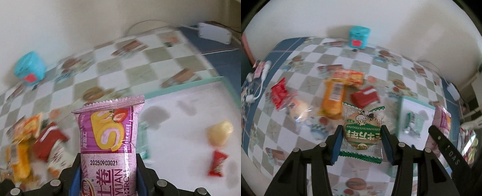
Prompt: Measure how far the red sweet at (217, 163) and the yellow sweet at (219, 134) are from each other. Use cm.
Response: approx 4.5cm

Prompt: Could you estimate how far the pink Swiss roll packet at (110, 155) is from the camera? Use cm.
Response: 8.6cm, roughly.

Prompt: Depth-wise, how much farther is the point at (189, 18) than the yellow sweet at (219, 134)? Use cm.
Response: Around 23.0cm, I think.

Prompt: In three-dimensional space, how far apart are the point at (189, 18) and the pink Swiss roll packet at (110, 155)? Use cm.
Response: It comes to 52.9cm.

